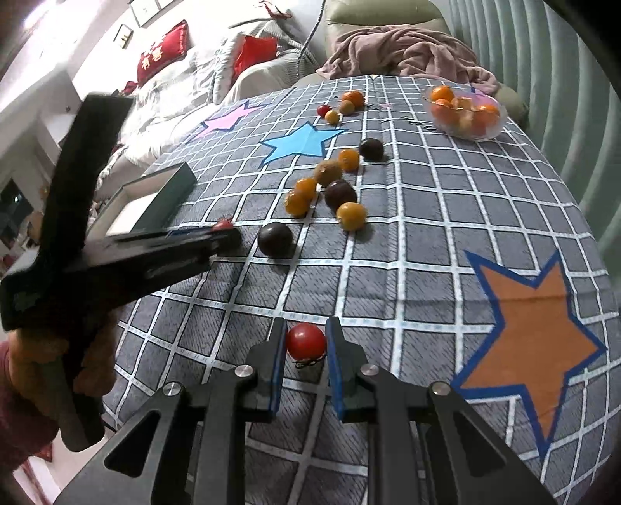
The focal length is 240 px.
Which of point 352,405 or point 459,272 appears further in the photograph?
point 459,272

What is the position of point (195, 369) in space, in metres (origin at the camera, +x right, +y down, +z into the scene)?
(-0.077, 0.073, 0.143)

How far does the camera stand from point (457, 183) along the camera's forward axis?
18.2 centimetres

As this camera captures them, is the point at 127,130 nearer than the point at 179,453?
No

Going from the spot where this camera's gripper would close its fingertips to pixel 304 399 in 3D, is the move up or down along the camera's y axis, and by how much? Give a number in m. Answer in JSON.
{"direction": "down", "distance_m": 0.038}

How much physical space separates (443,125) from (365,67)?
722 mm

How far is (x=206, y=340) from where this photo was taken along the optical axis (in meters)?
0.155

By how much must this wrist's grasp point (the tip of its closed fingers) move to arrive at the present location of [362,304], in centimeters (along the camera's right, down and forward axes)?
(3.4, -1.2, 1.3)

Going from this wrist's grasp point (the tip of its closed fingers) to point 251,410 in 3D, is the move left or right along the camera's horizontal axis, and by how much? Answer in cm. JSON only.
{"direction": "left", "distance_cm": 1.8}

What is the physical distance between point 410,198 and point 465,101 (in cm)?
17.8

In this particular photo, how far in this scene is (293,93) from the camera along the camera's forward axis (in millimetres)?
487

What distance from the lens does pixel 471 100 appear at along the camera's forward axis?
0.182 m

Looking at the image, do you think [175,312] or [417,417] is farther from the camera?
[175,312]

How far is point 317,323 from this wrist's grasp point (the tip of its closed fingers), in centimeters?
1.6

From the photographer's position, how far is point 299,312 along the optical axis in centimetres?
15.1

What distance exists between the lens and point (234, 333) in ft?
0.501

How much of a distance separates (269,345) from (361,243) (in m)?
0.106

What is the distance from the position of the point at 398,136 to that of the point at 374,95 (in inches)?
7.87

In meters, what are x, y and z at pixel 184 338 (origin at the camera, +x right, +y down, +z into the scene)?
(-0.091, 0.056, 0.159)

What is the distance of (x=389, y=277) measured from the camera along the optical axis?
14.8cm

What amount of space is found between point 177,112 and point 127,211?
173.3 cm

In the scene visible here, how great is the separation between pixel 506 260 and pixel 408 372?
4.38 inches

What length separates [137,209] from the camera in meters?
0.319

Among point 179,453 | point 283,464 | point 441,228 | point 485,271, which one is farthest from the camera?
point 441,228

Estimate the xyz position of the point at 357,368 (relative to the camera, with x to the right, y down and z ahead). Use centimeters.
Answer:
(1.9, 3.8, 8.1)

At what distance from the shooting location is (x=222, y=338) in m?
0.153

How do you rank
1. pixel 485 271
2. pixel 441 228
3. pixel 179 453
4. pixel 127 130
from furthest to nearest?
pixel 127 130 → pixel 441 228 → pixel 485 271 → pixel 179 453
